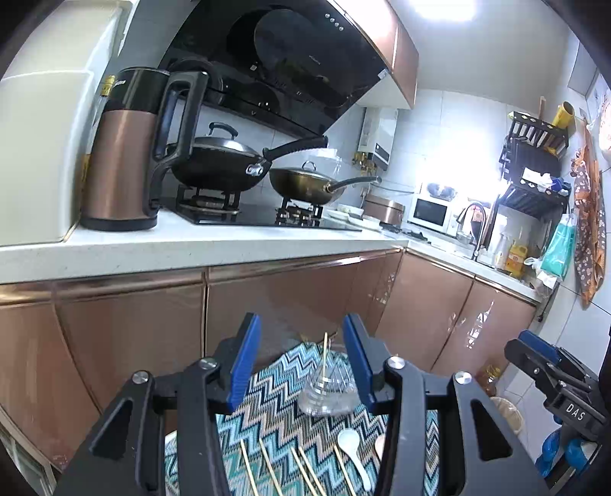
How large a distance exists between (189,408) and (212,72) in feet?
2.94

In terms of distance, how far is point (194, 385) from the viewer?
0.07 m

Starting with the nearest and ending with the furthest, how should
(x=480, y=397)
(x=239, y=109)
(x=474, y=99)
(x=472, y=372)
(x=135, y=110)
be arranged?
(x=480, y=397) < (x=135, y=110) < (x=239, y=109) < (x=472, y=372) < (x=474, y=99)

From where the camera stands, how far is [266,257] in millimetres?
451

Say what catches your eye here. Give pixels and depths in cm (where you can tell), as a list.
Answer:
- white spoon (351, 448): 34.4 cm
- chopsticks (270, 467)
- holder (328, 395): 40.6 cm

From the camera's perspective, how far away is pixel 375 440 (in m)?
0.38

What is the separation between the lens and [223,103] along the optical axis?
0.72m

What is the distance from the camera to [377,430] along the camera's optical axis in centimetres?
40.3

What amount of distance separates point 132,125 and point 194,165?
0.27 m

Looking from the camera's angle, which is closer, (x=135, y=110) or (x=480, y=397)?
(x=480, y=397)

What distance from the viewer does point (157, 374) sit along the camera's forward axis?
13.29 inches

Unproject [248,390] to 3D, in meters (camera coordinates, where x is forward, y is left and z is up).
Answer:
(0.463, 0.121, -0.305)

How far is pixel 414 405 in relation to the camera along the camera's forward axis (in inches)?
2.20

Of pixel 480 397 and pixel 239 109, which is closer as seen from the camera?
pixel 480 397

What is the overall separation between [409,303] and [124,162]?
55.38 inches

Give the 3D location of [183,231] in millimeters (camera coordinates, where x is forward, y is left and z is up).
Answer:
(351, 195, 41)

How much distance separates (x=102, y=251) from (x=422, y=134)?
2.11m

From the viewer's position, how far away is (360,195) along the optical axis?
5.880 feet
